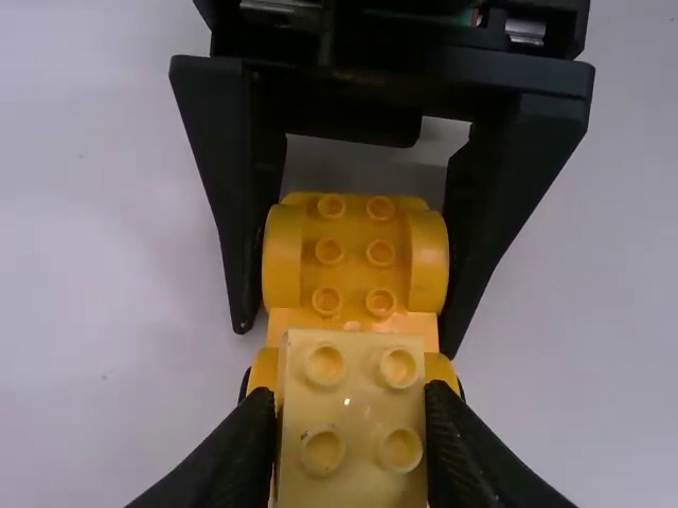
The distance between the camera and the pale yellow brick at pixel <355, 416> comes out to 87 mm.
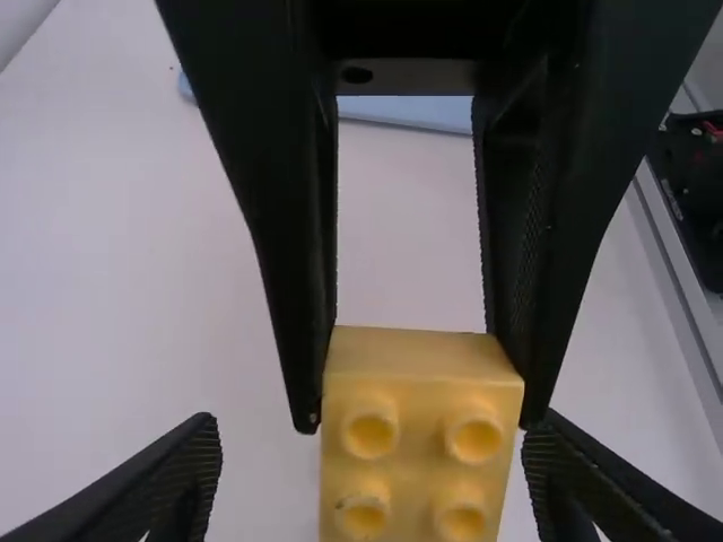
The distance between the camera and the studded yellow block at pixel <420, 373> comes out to 70 mm.
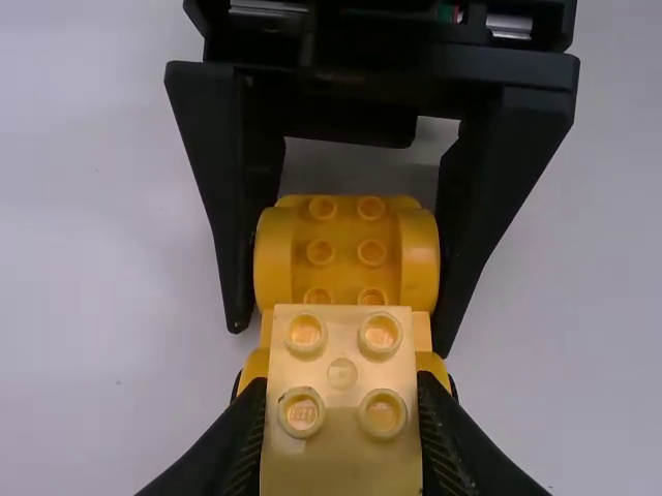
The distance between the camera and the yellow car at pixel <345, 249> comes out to 130 mm.
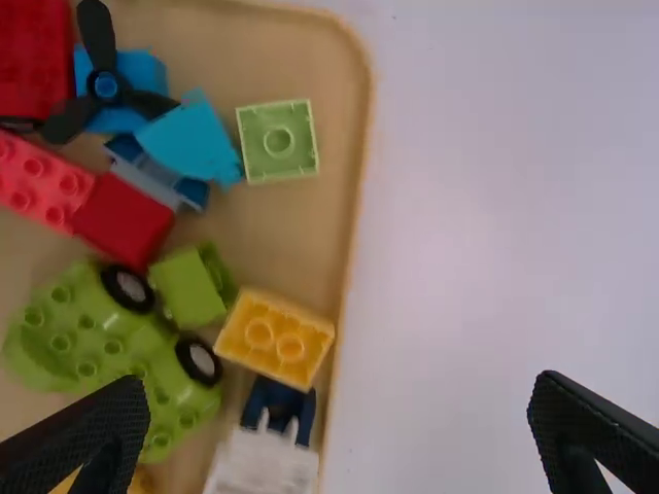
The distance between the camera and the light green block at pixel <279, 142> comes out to 176 mm.
